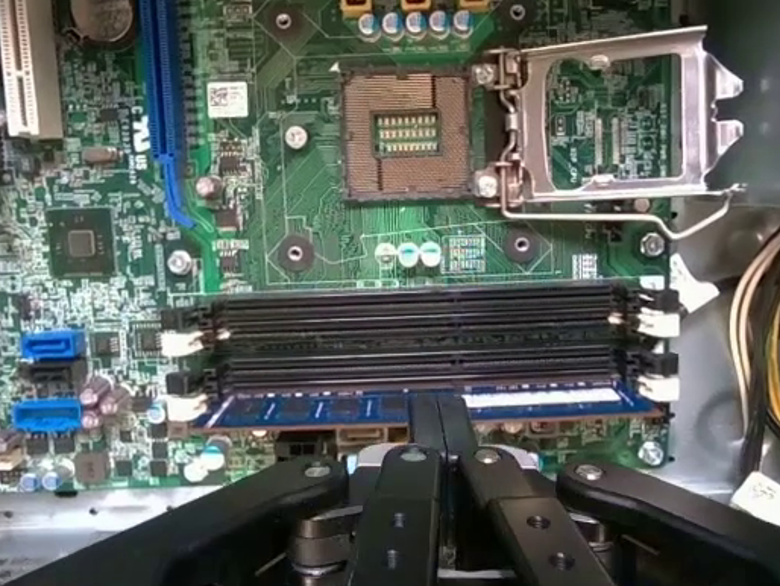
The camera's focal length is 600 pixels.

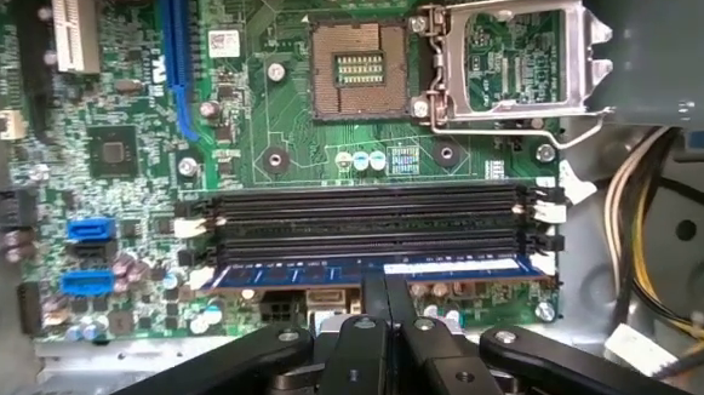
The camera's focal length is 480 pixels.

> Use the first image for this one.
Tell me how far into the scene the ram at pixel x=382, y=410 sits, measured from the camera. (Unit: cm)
~18.4 cm
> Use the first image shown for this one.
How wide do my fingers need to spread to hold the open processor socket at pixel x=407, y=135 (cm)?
~4.0 cm
